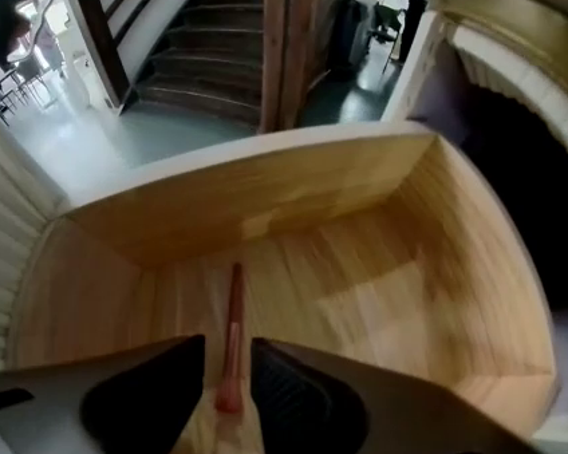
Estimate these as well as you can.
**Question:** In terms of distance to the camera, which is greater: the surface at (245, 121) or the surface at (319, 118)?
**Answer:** the surface at (319, 118)

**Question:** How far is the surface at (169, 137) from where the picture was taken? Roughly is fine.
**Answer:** 39in

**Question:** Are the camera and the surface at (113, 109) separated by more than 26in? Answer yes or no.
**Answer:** yes

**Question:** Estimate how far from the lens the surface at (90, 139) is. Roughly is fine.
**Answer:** 37in

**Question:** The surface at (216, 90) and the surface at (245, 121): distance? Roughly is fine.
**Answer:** 11in

